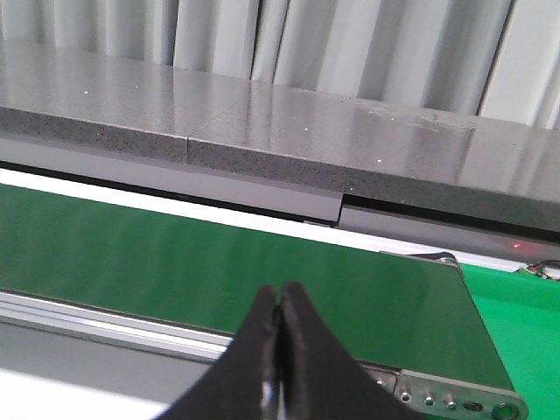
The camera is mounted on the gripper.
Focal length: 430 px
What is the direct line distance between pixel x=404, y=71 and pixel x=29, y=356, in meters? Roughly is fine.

1.03 meters

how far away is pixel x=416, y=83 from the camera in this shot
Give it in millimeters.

1086 millimeters

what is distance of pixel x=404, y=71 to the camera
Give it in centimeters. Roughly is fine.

110 centimeters

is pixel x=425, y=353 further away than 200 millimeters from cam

Yes

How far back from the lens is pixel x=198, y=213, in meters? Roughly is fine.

0.59 meters

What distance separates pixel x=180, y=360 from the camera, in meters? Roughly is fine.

0.35 meters

